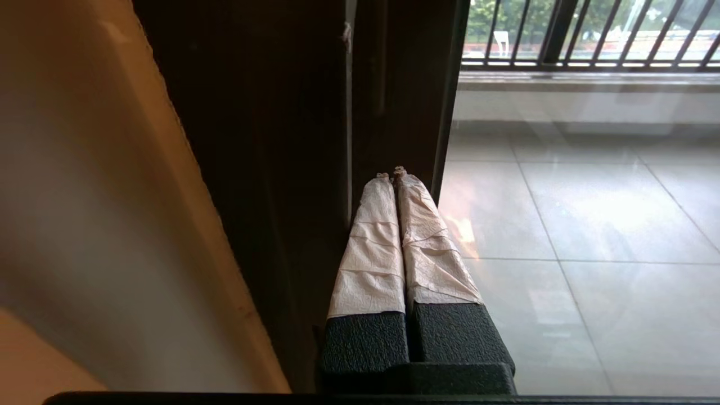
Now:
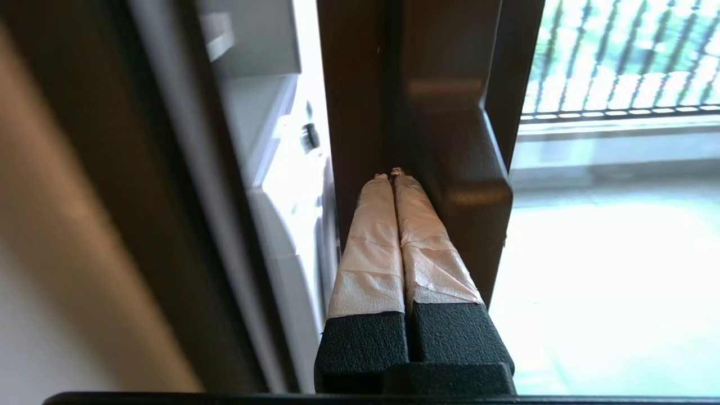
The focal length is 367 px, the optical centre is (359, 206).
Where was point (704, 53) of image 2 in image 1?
out of view
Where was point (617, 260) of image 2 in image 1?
[716, 248]
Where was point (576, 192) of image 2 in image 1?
[679, 167]
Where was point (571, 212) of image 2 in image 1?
[667, 188]
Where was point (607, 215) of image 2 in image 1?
[713, 197]
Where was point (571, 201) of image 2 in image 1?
[671, 176]
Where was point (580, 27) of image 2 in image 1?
out of view
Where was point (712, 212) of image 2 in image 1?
out of view
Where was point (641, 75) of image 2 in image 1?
out of view
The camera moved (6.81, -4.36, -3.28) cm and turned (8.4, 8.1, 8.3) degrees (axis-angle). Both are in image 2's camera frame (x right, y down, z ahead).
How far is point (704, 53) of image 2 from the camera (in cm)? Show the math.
Match in image 1: out of view, so can't triangulate
Depth ≈ 193.3 cm
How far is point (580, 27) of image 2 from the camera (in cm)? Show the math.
Match in image 1: out of view, so can't triangulate
Depth ≈ 181.9 cm
